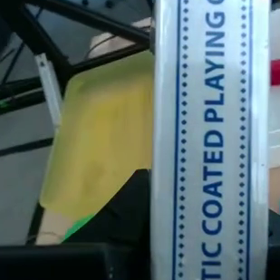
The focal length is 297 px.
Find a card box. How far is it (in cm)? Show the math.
Position in the image: (210, 129)
Edge pixels: (153, 136), (267, 137)
Size in pixels = sqrt((267 - 153)^2 + (137 - 136)^2) = 114 px
Real size: about 2.2 cm
Distance = focal length * real size / size in pixels = 297 * 2.2 / 114 = 5.7 cm
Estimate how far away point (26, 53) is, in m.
2.979
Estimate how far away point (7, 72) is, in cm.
288.0
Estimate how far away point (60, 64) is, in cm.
55.5
